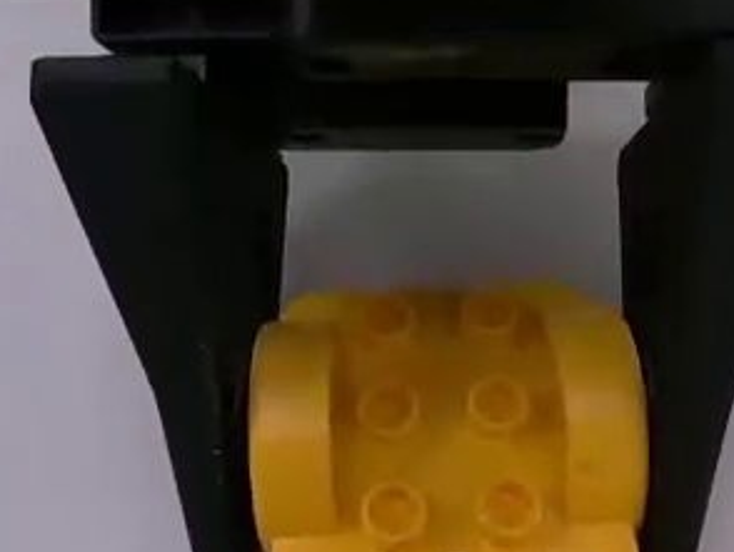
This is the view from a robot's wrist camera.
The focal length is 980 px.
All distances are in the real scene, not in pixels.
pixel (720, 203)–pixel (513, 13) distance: 3.3 cm
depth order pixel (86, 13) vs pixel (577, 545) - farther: pixel (86, 13)
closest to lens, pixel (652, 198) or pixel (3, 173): pixel (652, 198)
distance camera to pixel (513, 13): 11.3 cm
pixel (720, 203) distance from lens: 11.4 cm
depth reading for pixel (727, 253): 11.7 cm
